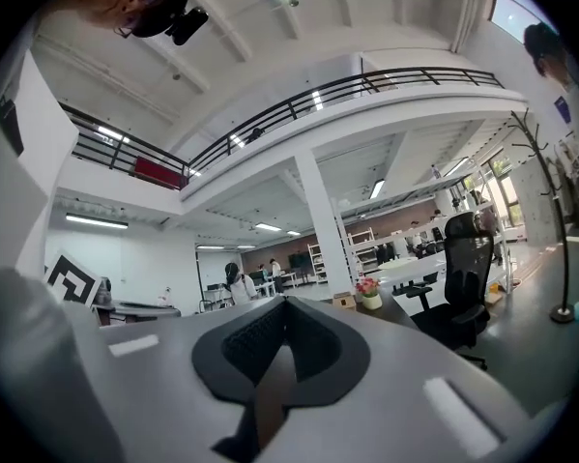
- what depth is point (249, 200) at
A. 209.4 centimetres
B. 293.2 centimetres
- B
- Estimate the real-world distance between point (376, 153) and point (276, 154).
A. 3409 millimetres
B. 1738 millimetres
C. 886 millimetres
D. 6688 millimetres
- B
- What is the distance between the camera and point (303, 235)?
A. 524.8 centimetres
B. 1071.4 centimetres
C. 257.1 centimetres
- A
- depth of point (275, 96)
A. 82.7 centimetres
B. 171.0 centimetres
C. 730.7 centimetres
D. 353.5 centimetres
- D
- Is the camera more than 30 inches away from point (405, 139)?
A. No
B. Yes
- B
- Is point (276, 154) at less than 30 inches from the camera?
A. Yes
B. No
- B
